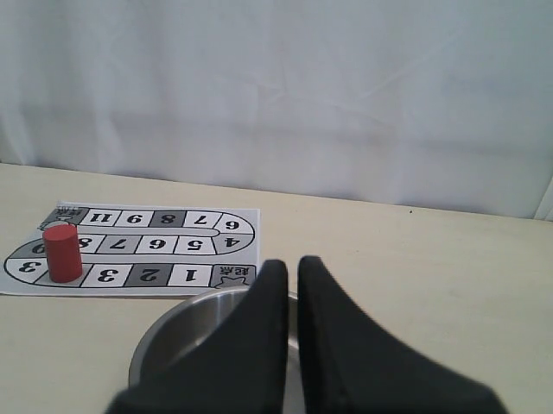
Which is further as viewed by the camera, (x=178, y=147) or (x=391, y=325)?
(x=178, y=147)

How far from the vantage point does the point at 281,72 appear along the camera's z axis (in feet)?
2.107

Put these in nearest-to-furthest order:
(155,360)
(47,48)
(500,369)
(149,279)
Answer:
(155,360) < (500,369) < (149,279) < (47,48)

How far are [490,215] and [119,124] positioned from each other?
629mm

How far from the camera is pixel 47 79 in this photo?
69.5 cm

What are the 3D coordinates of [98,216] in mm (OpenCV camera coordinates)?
(-254, 37, 614)

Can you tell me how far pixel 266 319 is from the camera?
8.2 cm

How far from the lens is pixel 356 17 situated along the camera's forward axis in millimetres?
594

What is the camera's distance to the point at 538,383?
385mm

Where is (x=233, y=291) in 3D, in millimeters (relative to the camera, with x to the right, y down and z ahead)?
(-40, 98, 407)

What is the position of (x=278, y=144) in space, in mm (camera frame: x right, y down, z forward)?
(5, -75, 696)

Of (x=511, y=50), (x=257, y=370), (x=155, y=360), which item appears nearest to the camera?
(x=257, y=370)

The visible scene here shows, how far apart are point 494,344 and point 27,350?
440mm

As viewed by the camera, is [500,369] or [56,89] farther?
[56,89]

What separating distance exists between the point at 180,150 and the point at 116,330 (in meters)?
0.372

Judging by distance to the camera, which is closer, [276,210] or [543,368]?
[543,368]

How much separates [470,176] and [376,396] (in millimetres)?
694

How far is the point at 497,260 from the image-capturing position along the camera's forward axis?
576mm

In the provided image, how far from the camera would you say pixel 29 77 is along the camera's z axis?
696mm

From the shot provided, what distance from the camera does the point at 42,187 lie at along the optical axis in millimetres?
688

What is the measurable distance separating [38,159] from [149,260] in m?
0.392

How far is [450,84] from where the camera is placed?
0.619m

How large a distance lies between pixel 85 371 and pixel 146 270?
5.90 inches
